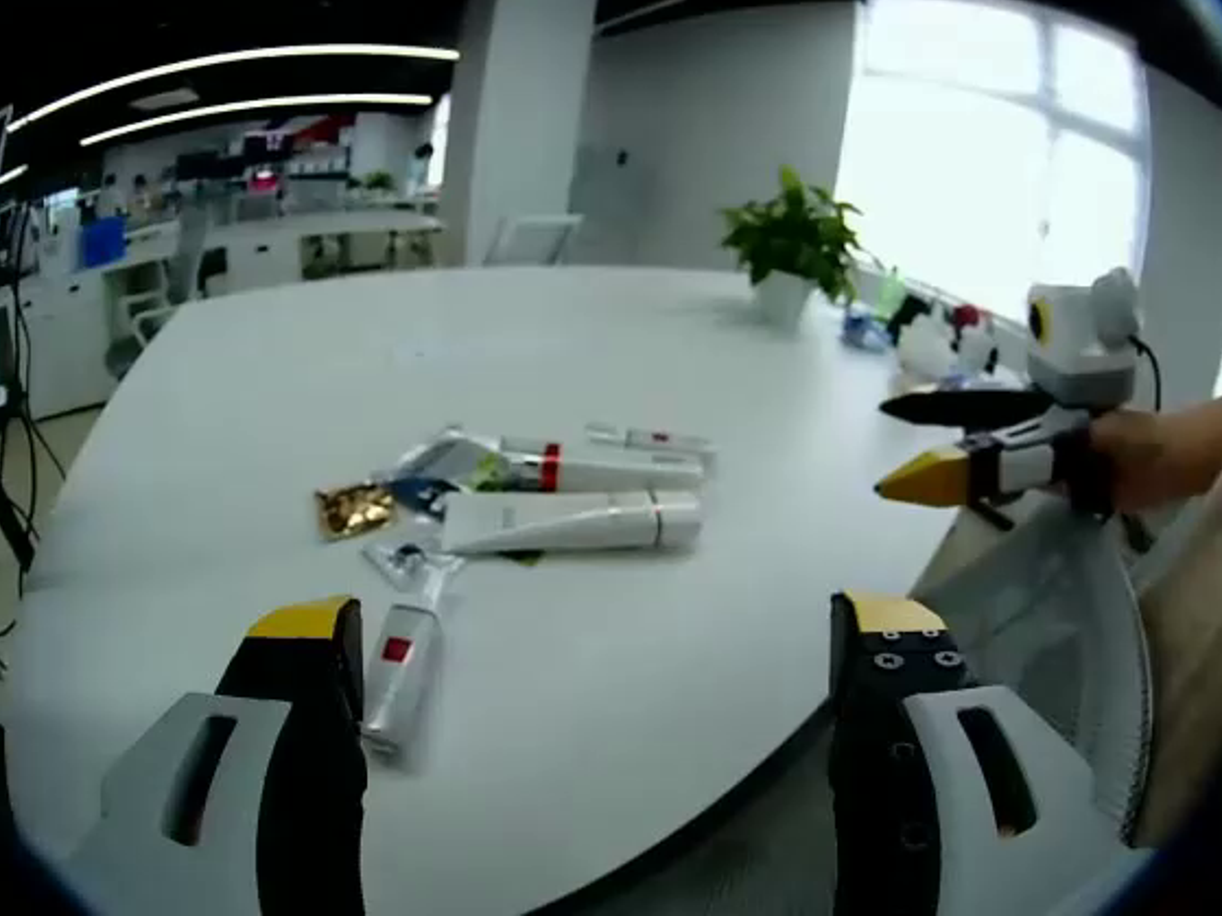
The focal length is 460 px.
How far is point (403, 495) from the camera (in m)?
0.35
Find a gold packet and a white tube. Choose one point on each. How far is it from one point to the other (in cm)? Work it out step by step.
Gold packet: at (350, 510), depth ≈ 32.2 cm
White tube: at (482, 521), depth ≈ 32.1 cm
Difference in the image plane ≈ 10.8 cm
Depth difference = 32.2 - 32.1 = 0.1 cm
Straight-line distance = √(difference in the image plane² + depth difference²) = √(10.8² + 0.1²) = 10.8 cm
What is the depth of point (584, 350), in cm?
69.8
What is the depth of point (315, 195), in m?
3.88
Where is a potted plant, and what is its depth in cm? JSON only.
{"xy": [792, 239], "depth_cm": 92.4}
